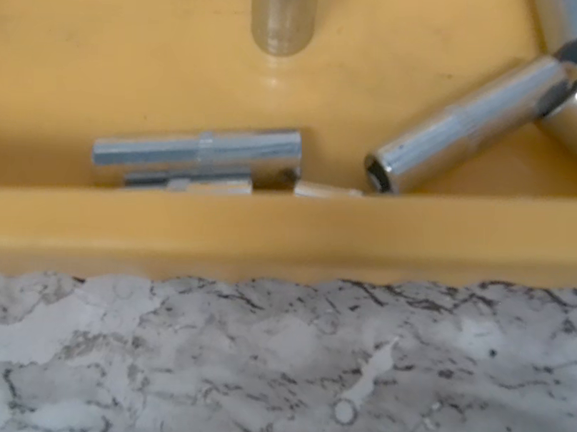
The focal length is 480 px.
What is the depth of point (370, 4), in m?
0.124
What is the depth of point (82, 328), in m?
0.110
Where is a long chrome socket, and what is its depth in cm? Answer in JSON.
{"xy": [516, 98], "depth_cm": 10.6}
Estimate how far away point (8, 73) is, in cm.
12.3
